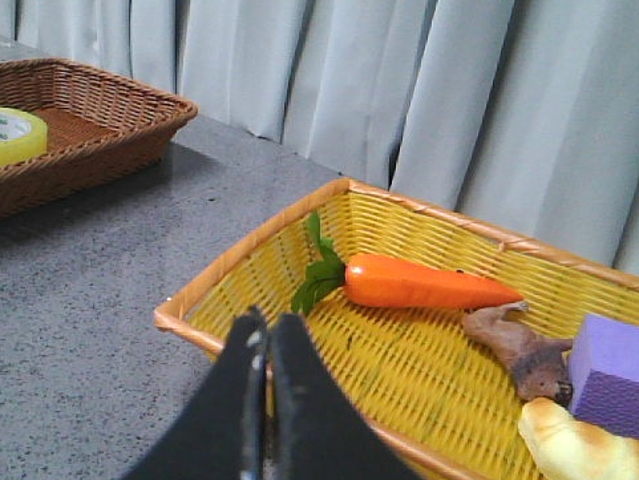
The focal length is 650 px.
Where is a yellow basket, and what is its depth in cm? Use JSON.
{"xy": [436, 395], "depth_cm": 43.4}
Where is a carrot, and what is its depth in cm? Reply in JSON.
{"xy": [373, 279], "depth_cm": 49.6}
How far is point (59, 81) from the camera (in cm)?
80.3
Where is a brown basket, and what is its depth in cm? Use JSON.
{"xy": [87, 144], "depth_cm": 57.4}
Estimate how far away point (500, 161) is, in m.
0.702
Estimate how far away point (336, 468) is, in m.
0.068
